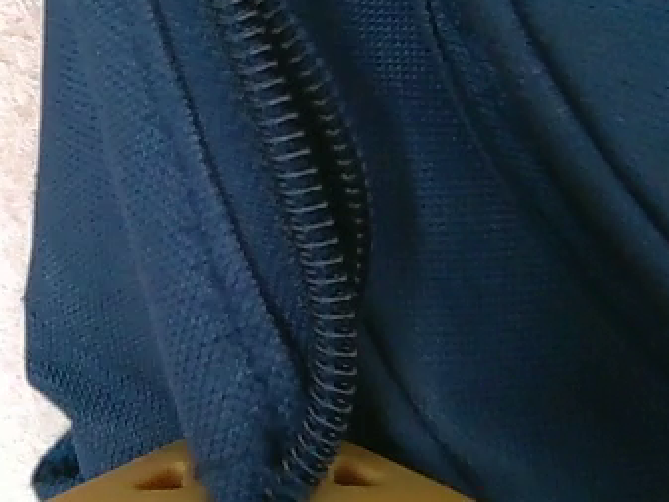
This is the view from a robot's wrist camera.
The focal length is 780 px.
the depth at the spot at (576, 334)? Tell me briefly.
Estimated at 12.2 cm.
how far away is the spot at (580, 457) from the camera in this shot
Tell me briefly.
12.4 cm from the camera.
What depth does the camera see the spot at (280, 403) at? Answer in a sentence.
The spot at (280, 403) sits about 7.7 cm away.
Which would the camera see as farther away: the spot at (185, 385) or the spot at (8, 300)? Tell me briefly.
Looks like the spot at (8, 300).
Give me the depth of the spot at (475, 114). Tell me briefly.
Approximately 11.7 cm.
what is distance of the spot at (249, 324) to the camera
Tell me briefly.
7.7 cm or so.
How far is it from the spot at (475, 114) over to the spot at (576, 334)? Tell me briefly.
approx 3.7 cm
